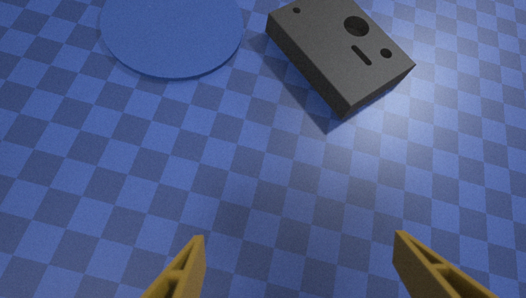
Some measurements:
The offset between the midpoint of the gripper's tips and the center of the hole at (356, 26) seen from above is 17.7 centimeters.
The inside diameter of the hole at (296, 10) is 0.6 centimeters.
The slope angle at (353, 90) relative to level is 0°.
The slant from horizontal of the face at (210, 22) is 0°.
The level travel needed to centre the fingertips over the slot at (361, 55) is 15.3 centimeters.
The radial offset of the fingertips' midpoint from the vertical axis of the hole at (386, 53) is 16.5 centimeters.
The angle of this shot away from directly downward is 24°.
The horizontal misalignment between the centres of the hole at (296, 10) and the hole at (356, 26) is 4.6 centimeters.
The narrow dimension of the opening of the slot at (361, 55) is 0.5 centimeters.
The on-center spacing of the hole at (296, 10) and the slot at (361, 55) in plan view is 5.8 centimeters.
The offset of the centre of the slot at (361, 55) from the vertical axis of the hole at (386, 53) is 1.9 centimeters.
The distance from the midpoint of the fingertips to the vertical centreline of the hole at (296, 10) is 17.6 centimeters.
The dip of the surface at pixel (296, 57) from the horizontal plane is 90°.
